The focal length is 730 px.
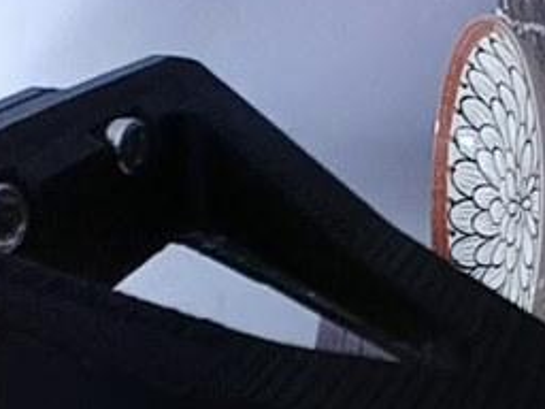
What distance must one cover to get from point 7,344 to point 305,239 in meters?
0.04

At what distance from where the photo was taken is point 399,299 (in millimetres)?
75

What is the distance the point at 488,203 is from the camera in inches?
17.18

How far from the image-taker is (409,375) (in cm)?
6.3

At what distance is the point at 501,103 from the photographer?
0.41 m

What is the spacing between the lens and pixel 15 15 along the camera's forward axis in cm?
50.3

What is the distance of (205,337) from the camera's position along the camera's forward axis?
0.06 meters

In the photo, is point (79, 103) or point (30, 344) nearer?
point (30, 344)

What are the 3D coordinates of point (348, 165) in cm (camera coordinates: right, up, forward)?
(5.8, 3.0, 56.0)

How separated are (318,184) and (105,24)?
1.497 ft

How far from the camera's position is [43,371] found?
0.188 ft

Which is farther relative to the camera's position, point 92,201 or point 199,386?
point 92,201

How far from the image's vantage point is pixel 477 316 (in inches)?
2.83

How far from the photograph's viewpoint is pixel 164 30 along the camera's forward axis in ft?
1.68

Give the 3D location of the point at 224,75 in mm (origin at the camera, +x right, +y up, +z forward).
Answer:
(-36, 94, 526)

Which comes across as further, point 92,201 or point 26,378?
point 92,201

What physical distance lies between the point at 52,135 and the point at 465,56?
14.54 inches

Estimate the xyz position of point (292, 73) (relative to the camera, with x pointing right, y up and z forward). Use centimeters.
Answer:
(1.4, 9.5, 52.5)

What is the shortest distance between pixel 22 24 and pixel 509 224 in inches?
14.38

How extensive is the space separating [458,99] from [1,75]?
0.33m

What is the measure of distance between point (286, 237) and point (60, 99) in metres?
0.03
